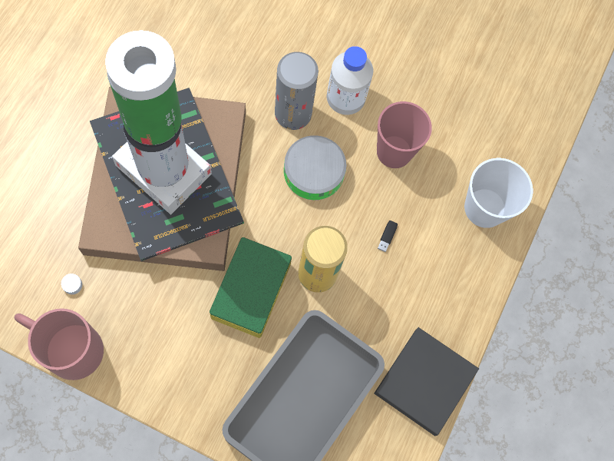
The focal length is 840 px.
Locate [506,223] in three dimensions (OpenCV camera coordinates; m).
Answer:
(0.277, -0.010, 1.173)

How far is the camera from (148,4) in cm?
124.2

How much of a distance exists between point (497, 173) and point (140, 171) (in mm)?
475

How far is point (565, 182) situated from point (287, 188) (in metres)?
0.932

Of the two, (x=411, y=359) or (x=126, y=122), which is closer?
(x=126, y=122)

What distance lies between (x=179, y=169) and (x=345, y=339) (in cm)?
30.4

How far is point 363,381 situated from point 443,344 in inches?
4.53

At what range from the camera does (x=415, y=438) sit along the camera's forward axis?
1077mm

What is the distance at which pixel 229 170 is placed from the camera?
1133 mm

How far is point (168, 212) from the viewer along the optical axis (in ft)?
3.601

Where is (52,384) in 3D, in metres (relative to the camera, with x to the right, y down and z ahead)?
(-0.507, 0.306, 1.677)

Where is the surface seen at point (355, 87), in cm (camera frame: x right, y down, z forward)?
(6.5, -19.1, 113.0)

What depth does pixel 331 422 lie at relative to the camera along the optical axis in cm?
107.3

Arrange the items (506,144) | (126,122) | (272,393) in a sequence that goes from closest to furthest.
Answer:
(126,122) → (272,393) → (506,144)

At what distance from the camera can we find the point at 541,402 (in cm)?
172.5

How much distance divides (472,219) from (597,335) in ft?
2.513

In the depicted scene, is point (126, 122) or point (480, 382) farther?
point (480, 382)

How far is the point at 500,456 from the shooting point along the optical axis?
168.8cm

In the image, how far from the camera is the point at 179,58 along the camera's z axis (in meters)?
1.218

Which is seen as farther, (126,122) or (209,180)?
(209,180)

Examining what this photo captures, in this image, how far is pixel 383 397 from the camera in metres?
1.073

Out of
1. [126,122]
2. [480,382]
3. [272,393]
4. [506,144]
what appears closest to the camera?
[126,122]

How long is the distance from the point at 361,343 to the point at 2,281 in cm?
47.7
